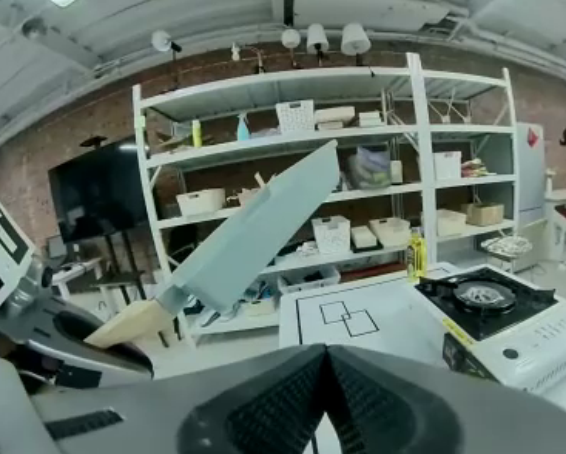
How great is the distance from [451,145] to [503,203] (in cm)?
80.9

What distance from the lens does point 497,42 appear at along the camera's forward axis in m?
1.48

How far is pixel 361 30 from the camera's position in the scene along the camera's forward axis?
133.1cm

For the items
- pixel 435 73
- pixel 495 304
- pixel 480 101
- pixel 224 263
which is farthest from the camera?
pixel 480 101

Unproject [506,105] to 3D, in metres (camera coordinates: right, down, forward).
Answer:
(1.927, -1.125, 1.356)

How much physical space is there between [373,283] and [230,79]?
1.52m

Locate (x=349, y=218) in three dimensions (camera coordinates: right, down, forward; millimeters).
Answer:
(643, -86, 2200)

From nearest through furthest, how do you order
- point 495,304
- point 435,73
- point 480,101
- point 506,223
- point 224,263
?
point 224,263 < point 495,304 < point 435,73 < point 506,223 < point 480,101

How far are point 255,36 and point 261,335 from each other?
2655 millimetres

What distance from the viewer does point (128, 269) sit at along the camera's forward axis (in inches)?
91.08

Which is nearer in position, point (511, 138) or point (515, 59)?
point (511, 138)

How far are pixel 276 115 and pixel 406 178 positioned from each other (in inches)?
55.16

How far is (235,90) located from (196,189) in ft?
3.34

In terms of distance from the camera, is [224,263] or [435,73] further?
[435,73]

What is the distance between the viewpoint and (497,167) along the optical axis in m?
1.66

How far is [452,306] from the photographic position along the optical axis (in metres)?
0.35

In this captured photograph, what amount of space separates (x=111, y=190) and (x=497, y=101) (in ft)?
13.71

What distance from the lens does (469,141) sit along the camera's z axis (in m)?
1.97

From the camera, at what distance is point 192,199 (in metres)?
1.52

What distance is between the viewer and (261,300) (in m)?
1.75

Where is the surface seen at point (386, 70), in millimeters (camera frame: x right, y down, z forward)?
(677, -1107, 1343)

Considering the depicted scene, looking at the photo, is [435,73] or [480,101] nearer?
[435,73]

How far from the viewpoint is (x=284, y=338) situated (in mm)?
514
